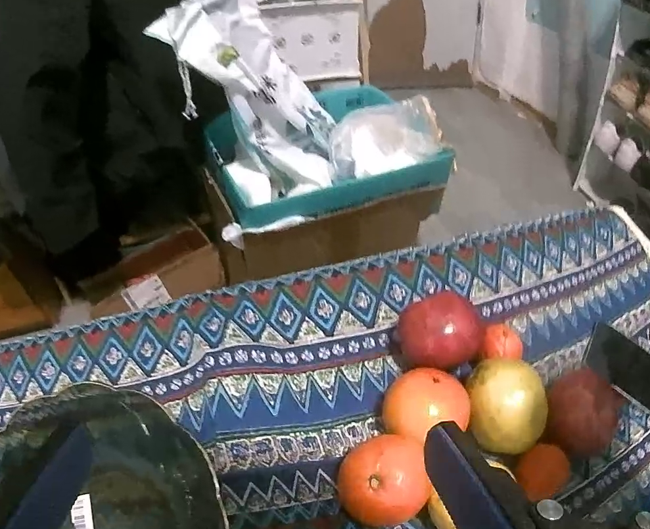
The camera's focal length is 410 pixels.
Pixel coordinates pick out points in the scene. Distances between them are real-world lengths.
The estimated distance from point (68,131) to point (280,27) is 417 mm.
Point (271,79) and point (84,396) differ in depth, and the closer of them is point (84,396).
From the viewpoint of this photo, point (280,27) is 644 mm away.
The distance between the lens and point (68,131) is 438 mm.
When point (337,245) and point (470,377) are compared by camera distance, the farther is point (337,245).
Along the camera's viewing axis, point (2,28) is 305 mm out.
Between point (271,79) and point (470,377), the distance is 528 mm.
